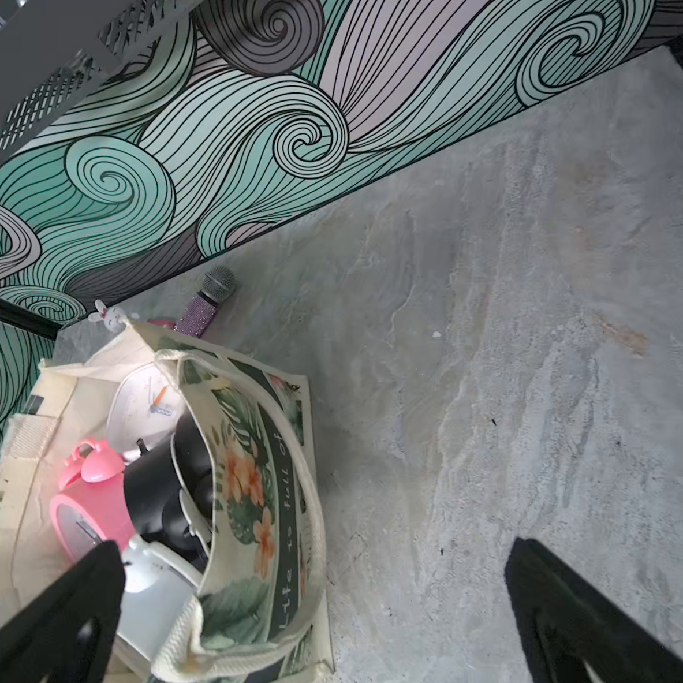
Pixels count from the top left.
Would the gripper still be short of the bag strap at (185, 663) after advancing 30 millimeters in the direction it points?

Yes

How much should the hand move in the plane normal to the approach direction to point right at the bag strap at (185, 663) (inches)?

Left 2.6 inches / down 5.7 inches

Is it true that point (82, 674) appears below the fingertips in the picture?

Yes

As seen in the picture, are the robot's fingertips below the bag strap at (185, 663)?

No

